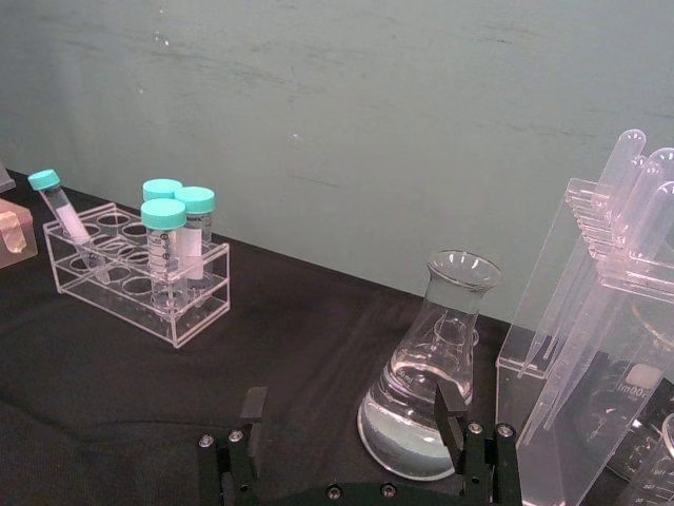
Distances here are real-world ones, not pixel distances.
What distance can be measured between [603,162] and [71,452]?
2.559ft

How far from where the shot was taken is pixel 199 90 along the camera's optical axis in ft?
2.920

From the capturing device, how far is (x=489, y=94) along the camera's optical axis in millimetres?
690

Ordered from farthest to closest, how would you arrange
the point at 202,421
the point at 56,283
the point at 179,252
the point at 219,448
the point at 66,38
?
the point at 66,38 > the point at 56,283 > the point at 179,252 > the point at 202,421 > the point at 219,448

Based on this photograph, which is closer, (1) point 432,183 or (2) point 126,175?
(1) point 432,183

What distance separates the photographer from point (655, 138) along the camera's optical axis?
0.627 m

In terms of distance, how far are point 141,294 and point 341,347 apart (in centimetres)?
20.1

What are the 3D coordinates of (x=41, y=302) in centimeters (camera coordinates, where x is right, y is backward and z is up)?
(-28.3, -39.6, -4.6)

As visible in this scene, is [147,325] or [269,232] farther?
[269,232]

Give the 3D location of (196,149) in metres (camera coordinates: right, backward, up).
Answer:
(-0.323, -0.960, 0.244)

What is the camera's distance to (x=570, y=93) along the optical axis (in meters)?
0.645

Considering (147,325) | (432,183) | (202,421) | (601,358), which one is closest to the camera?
(601,358)

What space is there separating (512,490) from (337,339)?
0.297 metres

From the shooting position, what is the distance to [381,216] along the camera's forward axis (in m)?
0.865

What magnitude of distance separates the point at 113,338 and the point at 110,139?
85.6cm

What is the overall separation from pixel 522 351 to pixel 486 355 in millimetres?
39

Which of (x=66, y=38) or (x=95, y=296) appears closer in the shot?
(x=95, y=296)

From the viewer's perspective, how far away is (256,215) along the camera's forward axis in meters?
0.981

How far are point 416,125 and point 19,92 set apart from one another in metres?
1.062

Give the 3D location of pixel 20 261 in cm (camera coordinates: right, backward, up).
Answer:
(-34.4, -44.9, -0.8)

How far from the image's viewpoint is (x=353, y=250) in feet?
3.039

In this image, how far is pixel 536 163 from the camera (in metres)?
0.708

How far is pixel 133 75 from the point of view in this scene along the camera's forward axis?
0.936 metres
